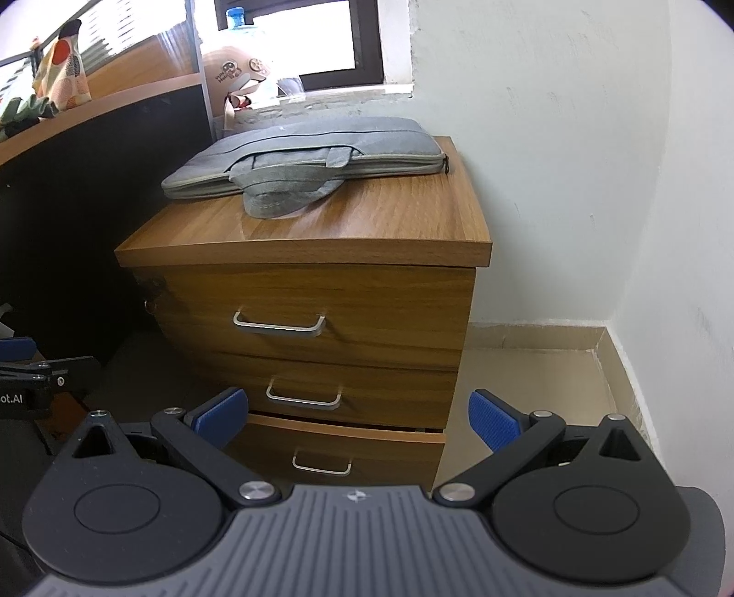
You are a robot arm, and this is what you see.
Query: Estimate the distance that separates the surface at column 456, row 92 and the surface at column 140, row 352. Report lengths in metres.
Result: 1.203
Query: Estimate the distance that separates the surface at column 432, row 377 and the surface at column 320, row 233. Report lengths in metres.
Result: 0.205
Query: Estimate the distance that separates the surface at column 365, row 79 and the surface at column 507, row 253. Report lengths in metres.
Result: 1.070
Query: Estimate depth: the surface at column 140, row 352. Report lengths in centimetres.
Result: 102.3
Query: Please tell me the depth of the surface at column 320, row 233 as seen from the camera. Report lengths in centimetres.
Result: 28.4
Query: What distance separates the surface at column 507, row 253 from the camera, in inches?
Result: 28.6
